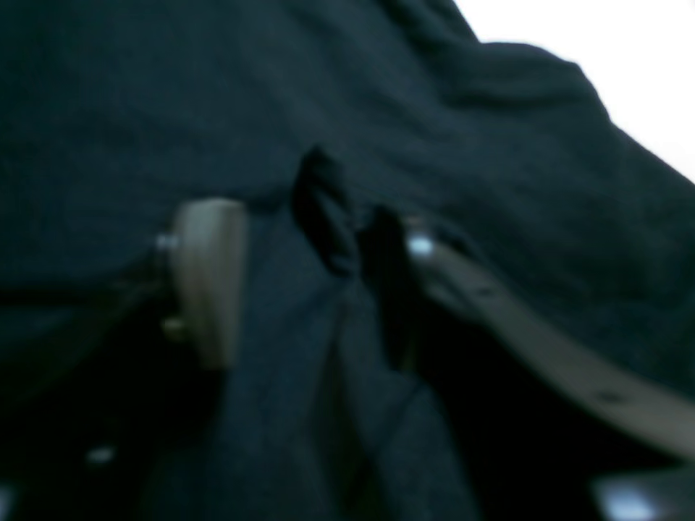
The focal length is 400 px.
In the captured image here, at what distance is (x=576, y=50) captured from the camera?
10.52 inches

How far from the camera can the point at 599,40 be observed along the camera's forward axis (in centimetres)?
27.7

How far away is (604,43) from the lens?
0.278 meters

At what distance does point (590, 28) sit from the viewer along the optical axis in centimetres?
27.6
